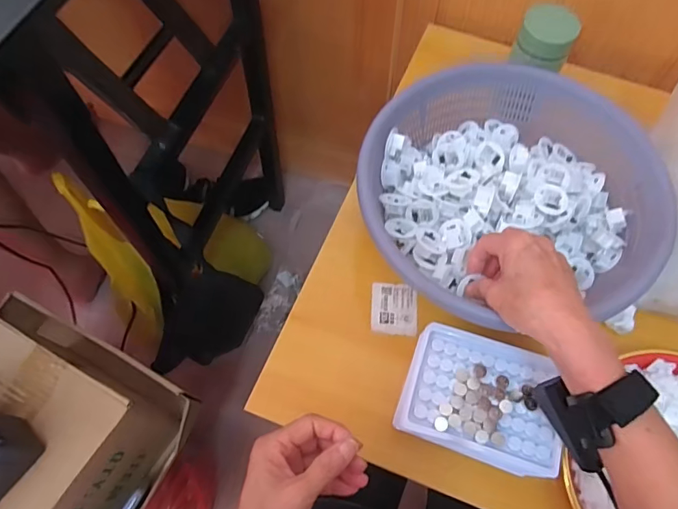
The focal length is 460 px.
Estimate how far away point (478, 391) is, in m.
0.39
